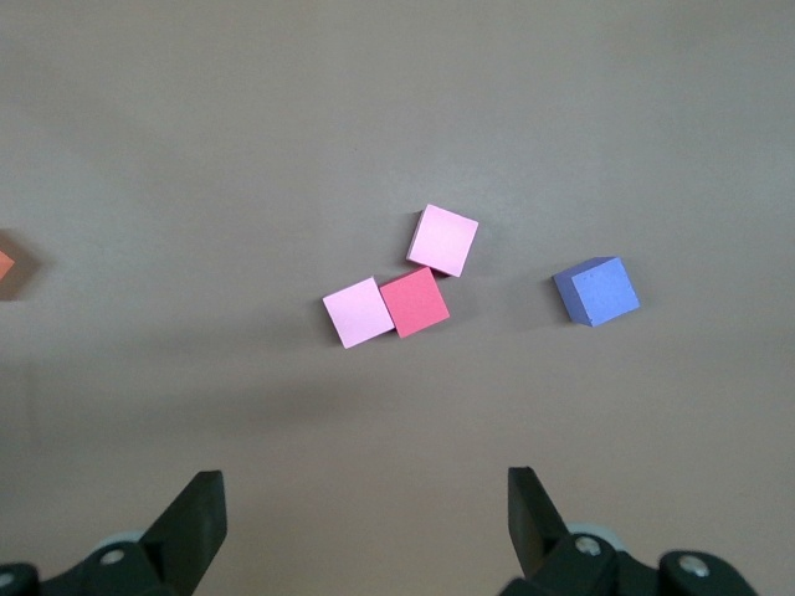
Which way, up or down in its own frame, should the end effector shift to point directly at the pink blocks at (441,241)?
up
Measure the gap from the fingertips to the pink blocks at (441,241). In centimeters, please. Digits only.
37.6
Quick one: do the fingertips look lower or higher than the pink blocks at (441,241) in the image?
lower
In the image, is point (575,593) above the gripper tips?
no
